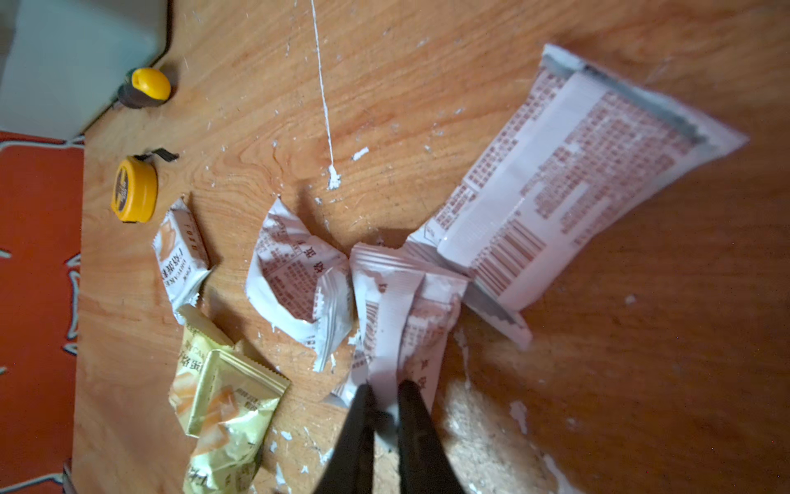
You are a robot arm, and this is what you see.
Question: How wide must the gripper open to fit around the white packet @ [297, 289]? Reply in plain English.
Answer: 5.8 cm, roughly.

Question: please estimate depth for the white packet @ [297, 289]
Reply in plain English.
Answer: About 11.7 cm.

